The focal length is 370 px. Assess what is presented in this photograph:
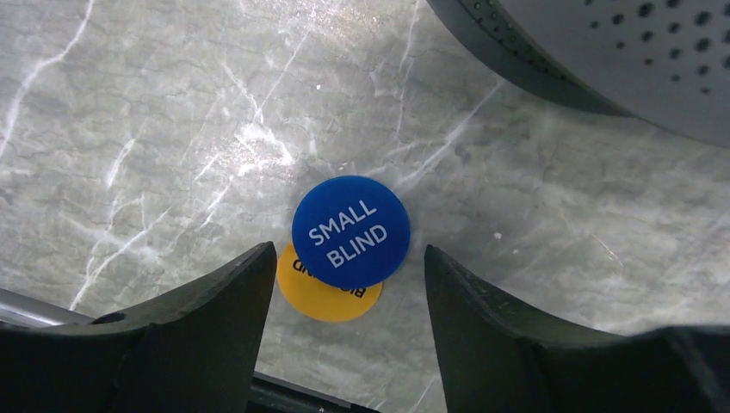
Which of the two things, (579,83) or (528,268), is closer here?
(579,83)

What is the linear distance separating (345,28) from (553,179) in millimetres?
98

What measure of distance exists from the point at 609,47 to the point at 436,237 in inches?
3.99

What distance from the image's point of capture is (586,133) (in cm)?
13.9

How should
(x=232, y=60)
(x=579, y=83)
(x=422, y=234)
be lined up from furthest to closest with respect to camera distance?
1. (x=422, y=234)
2. (x=232, y=60)
3. (x=579, y=83)

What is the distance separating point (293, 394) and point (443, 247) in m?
0.118

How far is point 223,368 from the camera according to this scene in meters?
0.095

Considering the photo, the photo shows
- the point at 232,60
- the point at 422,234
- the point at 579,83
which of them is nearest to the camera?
the point at 579,83

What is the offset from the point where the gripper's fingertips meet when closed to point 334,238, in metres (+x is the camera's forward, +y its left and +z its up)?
(0.005, 0.006, 0.005)

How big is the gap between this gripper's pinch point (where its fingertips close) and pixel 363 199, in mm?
22

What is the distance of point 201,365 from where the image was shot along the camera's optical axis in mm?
83

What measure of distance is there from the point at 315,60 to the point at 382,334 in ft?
0.417

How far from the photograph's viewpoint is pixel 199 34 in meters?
0.136

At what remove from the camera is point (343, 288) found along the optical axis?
0.169 m

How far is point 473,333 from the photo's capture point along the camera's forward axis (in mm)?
84

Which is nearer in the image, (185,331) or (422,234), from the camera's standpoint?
(185,331)

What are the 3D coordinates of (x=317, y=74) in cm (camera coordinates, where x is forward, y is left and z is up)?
(13.8, 1.7, 5.0)

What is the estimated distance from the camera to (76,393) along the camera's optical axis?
0.052 m

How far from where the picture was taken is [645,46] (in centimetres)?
6.8

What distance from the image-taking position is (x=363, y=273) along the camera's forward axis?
0.158 meters

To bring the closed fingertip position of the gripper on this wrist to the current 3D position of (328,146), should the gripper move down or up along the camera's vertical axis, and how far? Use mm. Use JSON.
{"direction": "up", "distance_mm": 42}

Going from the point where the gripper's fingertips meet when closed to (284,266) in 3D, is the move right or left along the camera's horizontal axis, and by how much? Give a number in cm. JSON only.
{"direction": "left", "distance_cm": 3.0}

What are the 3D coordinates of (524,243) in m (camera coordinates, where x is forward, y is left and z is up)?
(0.158, -0.068, -0.015)

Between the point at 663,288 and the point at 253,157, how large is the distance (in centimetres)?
18.5

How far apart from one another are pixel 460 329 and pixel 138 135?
145 millimetres

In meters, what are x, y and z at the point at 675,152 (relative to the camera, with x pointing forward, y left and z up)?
(0.139, -0.118, 0.021)

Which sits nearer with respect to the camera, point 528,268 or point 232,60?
point 232,60
